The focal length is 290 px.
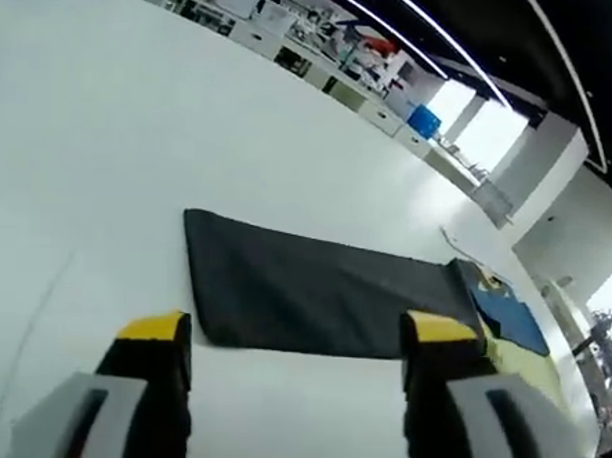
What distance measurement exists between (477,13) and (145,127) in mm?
4702

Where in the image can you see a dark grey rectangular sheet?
[315, 286]

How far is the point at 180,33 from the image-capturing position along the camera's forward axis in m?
0.490

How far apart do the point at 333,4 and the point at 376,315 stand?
21.962ft

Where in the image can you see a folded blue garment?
[514, 319]

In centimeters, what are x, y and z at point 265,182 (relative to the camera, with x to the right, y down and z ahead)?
(-3.6, -4.1, 25.8)

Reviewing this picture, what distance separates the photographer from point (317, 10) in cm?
485.5

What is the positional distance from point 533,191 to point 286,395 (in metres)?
4.827

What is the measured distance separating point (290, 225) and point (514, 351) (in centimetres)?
37.1

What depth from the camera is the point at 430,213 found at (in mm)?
529

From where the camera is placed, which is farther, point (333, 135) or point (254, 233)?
point (333, 135)

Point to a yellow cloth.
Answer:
[538, 367]

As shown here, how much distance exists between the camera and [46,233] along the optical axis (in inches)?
3.94

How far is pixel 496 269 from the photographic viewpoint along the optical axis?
568mm

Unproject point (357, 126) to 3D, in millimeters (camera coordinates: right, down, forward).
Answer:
(138, -270, 731)

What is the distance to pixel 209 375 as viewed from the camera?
113 mm

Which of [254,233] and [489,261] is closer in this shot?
[254,233]

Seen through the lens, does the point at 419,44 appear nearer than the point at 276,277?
No

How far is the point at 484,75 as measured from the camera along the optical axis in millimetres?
4413

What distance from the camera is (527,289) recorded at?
0.679 m

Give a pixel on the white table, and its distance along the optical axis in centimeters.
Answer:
[47,148], 12.6 centimeters
